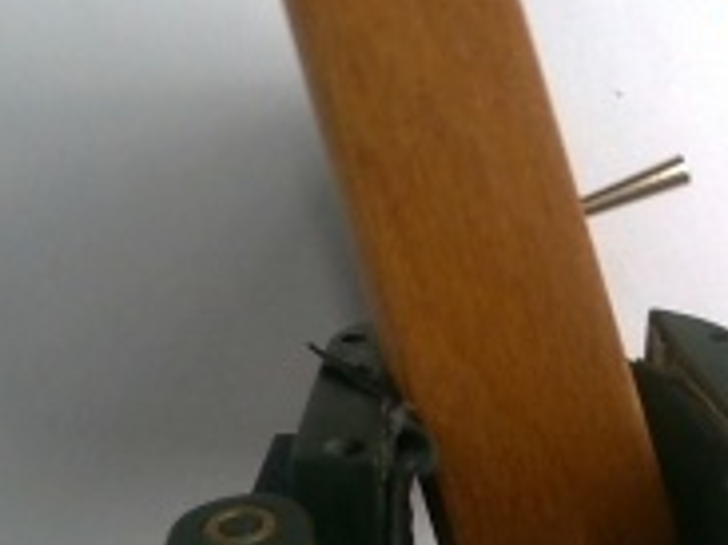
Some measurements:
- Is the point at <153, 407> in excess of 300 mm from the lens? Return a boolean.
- False
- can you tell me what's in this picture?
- a brown wooden piece sits between dark gripper jaws, with a thin brass-coloured forked bit poking out to its right, all against a plain pale background.
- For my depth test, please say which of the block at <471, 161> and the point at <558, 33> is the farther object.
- The point at <558, 33>
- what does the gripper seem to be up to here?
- gripping a piece of wood
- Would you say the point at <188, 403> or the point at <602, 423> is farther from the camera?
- The point at <188, 403>
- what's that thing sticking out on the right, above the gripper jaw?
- a thin brass-coloured metal prong
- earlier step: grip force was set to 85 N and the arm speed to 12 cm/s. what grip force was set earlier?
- the grip force was set to 85 N.
